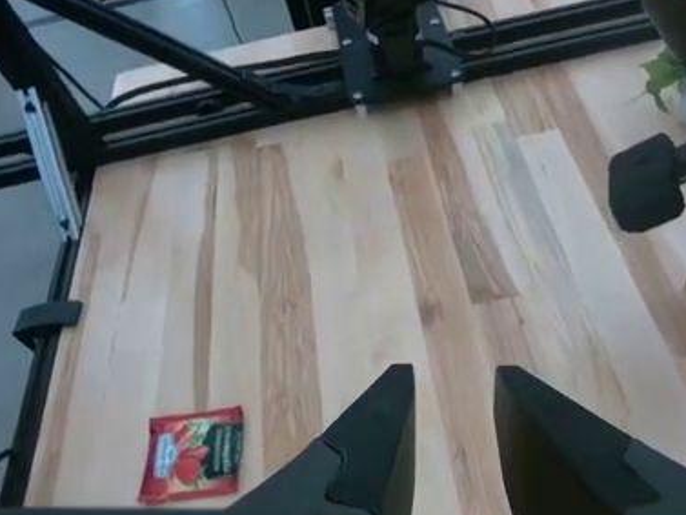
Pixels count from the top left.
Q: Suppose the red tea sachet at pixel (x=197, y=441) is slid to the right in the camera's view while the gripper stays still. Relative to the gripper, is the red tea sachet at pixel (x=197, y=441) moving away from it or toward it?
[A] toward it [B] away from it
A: A
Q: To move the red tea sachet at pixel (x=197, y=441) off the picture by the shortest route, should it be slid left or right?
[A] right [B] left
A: B
